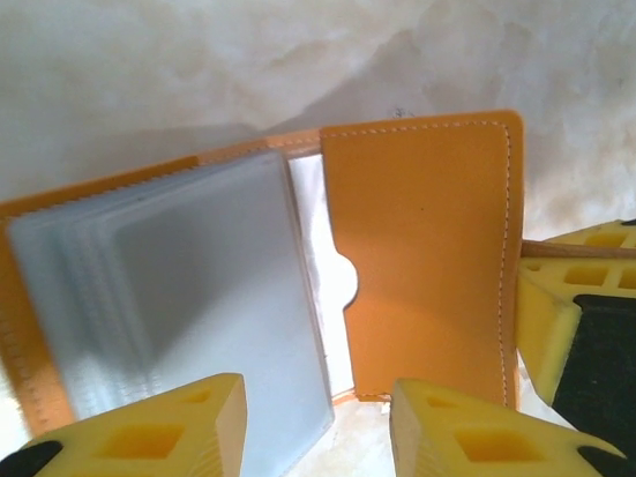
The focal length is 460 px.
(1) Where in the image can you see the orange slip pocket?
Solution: x=427, y=252
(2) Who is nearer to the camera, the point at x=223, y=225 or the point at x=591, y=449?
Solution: point at x=591, y=449
